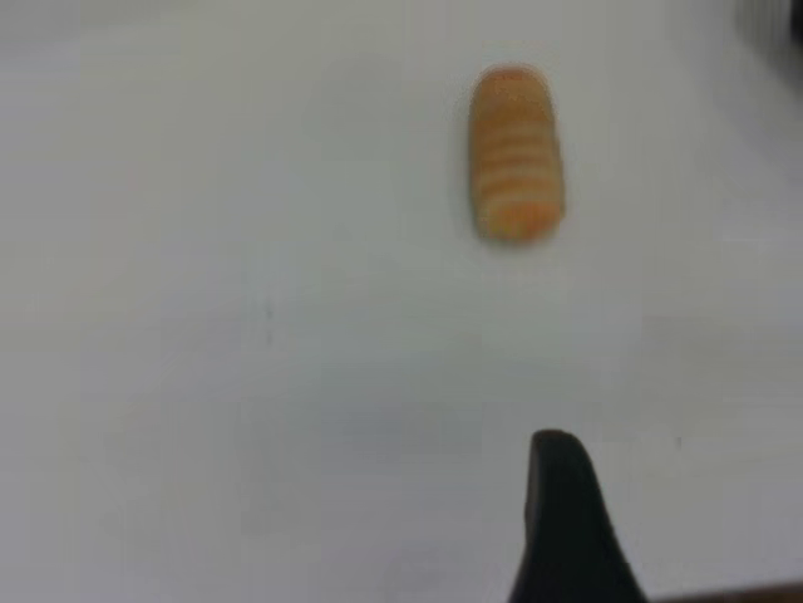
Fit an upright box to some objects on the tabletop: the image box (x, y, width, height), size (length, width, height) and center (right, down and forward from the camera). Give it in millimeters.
1. orange bread roll: [471, 67, 94, 175]; [138, 62, 40]; [80, -105, 556] mm

